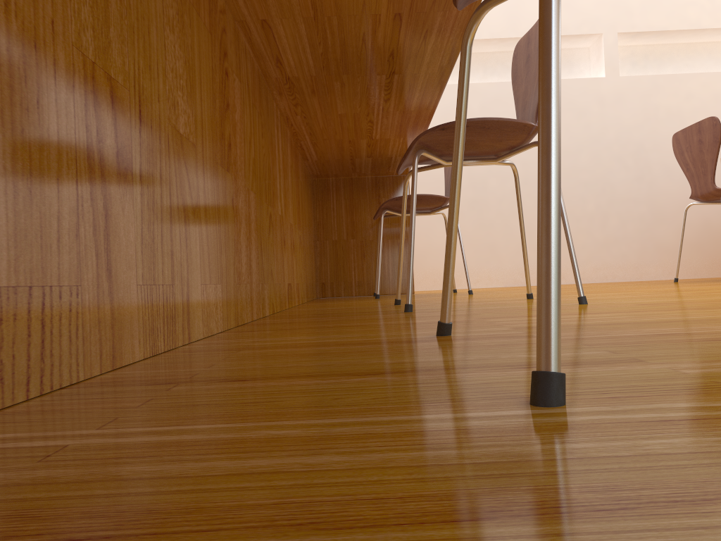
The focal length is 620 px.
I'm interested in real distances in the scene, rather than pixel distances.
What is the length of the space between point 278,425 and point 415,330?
0.52 metres

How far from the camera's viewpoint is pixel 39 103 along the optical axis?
1.40ft

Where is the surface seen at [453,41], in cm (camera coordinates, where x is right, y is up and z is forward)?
(19, 48, 130)

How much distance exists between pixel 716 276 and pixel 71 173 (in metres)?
3.93

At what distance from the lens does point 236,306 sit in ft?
3.44

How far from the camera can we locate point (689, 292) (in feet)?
5.35

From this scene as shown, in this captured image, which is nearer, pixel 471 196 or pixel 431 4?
pixel 431 4

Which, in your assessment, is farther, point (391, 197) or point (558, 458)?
point (391, 197)

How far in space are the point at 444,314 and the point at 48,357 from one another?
0.42 metres

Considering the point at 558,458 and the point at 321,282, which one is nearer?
the point at 558,458

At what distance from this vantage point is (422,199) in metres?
2.44

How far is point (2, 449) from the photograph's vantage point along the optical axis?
0.27 meters

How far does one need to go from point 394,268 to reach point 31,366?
252cm

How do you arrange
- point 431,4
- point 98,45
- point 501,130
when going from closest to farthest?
point 98,45
point 431,4
point 501,130

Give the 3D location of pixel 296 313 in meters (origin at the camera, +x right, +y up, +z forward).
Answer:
(-0.15, -0.10, 1.47)

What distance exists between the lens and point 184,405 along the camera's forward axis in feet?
1.17

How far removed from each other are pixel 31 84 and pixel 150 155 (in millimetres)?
232

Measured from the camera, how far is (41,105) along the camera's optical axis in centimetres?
43

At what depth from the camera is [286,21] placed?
1.16 m

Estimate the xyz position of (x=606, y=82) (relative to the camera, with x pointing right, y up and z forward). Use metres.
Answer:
(1.45, 1.11, 3.67)

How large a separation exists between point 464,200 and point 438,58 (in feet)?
7.59

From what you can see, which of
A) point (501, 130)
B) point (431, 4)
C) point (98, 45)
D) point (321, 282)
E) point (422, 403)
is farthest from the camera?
point (321, 282)

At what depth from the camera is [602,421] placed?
0.27m
